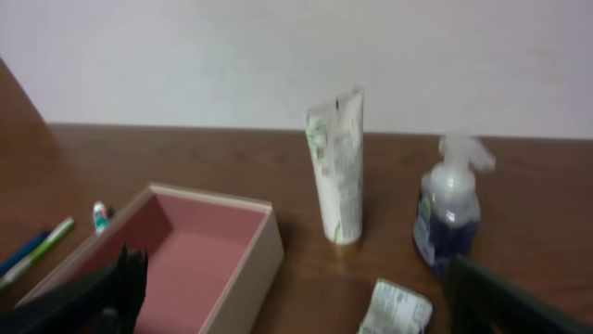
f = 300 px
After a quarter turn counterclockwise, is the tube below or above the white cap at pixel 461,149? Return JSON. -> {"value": "below"}
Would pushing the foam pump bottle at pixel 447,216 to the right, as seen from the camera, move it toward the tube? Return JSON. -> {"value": "no"}
